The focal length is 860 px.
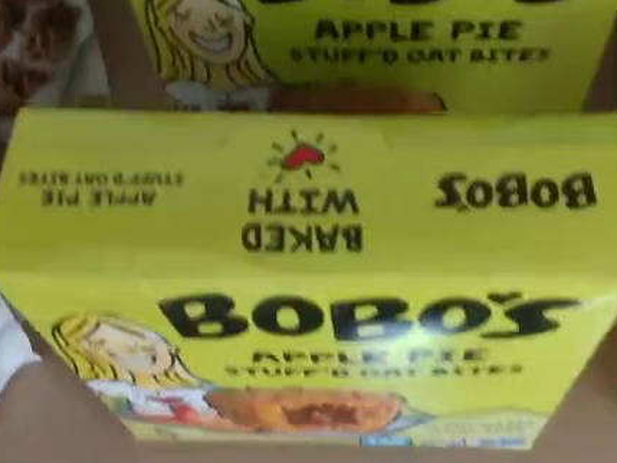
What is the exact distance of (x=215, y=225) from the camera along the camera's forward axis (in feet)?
0.681

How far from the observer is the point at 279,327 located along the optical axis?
222 mm

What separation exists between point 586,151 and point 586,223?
19 millimetres

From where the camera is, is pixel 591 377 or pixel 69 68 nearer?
pixel 591 377

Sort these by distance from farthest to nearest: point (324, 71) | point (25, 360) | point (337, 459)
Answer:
1. point (25, 360)
2. point (337, 459)
3. point (324, 71)

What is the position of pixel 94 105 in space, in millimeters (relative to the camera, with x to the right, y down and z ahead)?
(-99, -58, 408)

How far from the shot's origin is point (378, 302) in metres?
0.210

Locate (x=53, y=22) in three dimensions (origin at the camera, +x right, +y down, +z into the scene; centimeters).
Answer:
(-10.3, -8.4, 35.9)

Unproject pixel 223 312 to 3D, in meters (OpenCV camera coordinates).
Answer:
(-0.021, 0.020, 0.216)

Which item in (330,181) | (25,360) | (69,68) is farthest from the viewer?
(69,68)

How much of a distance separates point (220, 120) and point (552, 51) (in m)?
0.126

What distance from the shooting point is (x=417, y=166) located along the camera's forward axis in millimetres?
210

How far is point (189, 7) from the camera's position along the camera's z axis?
28.4 centimetres

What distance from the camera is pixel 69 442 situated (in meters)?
0.342

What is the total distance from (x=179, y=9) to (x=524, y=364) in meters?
0.155

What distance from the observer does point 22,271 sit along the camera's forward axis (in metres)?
0.209

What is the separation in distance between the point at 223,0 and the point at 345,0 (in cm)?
3.9

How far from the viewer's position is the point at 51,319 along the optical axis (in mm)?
230

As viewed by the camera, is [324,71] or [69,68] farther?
[69,68]

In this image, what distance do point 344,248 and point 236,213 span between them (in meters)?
0.027

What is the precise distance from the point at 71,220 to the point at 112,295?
0.021 metres

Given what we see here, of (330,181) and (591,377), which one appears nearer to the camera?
(330,181)

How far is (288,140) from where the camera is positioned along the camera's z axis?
0.216m
